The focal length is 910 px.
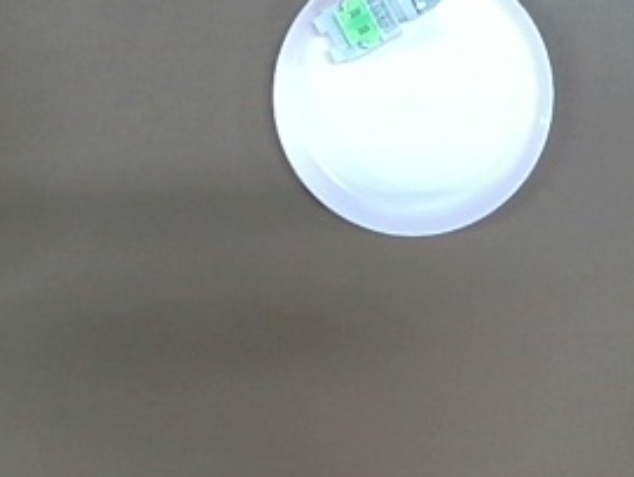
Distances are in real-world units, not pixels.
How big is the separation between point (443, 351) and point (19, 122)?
33.7 cm

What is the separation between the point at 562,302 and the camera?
62.4cm

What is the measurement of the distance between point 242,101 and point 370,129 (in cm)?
9.0

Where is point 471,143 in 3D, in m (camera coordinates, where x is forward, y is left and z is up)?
(0.607, -0.105, 0.065)

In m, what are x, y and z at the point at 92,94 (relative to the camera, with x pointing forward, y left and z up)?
(0.636, 0.154, 0.100)

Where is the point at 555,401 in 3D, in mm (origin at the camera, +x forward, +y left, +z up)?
(639, -171, -116)

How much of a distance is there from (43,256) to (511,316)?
0.335 m

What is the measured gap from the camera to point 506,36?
0.589 metres

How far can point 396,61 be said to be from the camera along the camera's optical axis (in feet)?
1.981

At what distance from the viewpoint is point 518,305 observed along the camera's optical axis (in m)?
0.629

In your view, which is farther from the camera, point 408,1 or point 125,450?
point 125,450

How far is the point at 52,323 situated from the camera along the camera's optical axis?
674mm

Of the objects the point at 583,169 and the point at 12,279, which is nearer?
the point at 583,169

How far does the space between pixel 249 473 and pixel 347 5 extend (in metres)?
0.345

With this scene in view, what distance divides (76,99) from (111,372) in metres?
0.198

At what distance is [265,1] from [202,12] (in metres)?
0.044

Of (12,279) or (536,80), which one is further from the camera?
(12,279)

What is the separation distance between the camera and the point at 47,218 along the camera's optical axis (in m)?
0.658

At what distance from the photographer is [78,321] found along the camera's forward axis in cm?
67.1

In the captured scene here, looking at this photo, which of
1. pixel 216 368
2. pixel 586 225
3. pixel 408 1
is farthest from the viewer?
pixel 216 368

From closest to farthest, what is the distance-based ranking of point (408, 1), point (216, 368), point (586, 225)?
point (408, 1)
point (586, 225)
point (216, 368)

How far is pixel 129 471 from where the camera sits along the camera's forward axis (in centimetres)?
69.0

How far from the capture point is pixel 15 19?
2.072 feet
